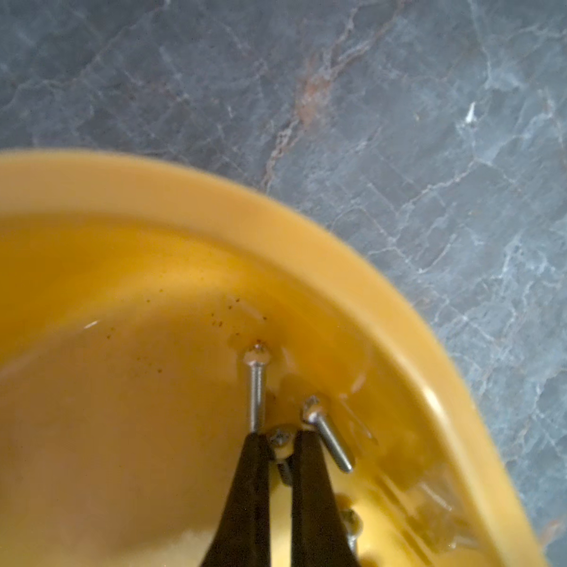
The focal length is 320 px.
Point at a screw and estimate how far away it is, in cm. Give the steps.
Location: (314, 416)
Opposite edges: (306, 400), (347, 472)
Span in pixels = √((347 − 306)² + (472 − 400)²) = 83 px
Actual span ≈ 2.5 cm
Distance from the camera = focal length × actual span / span in pixels = 320 × 2.5 / 83 = 9.6 cm
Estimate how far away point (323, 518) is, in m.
0.064
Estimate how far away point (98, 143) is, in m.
0.091
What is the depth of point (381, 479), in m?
0.104
